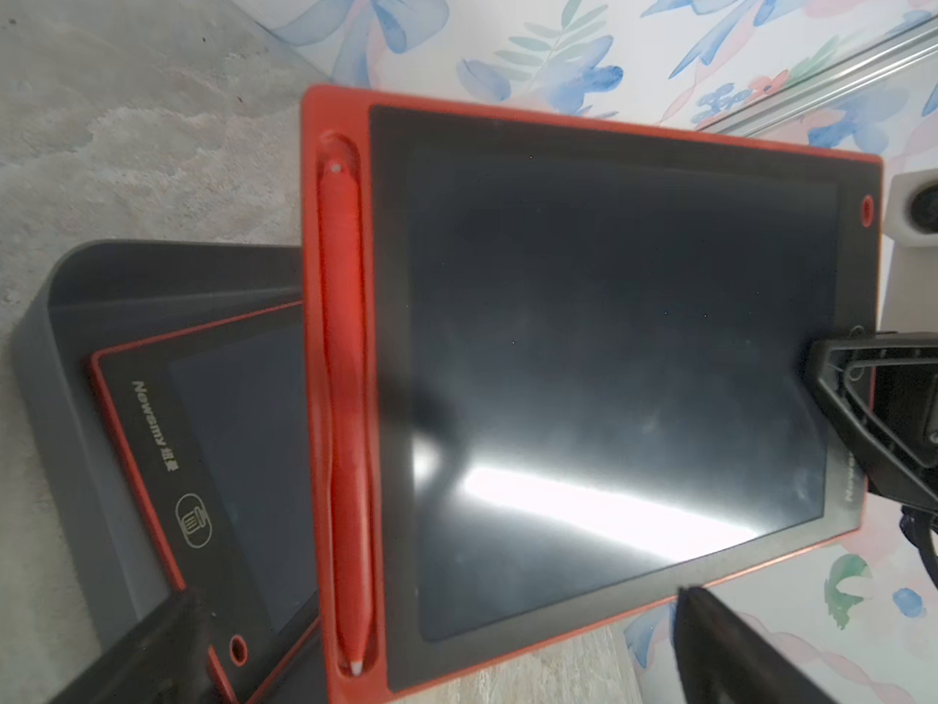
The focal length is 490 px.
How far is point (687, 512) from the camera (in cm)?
16.1
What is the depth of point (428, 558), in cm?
12.5
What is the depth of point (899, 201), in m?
0.216
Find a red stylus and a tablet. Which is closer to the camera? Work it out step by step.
Red stylus: pixel (338, 187), depth ≈ 11.3 cm
Tablet: pixel (578, 288), depth ≈ 14.1 cm
Comparison: 11.3 < 14.1
Answer: red stylus
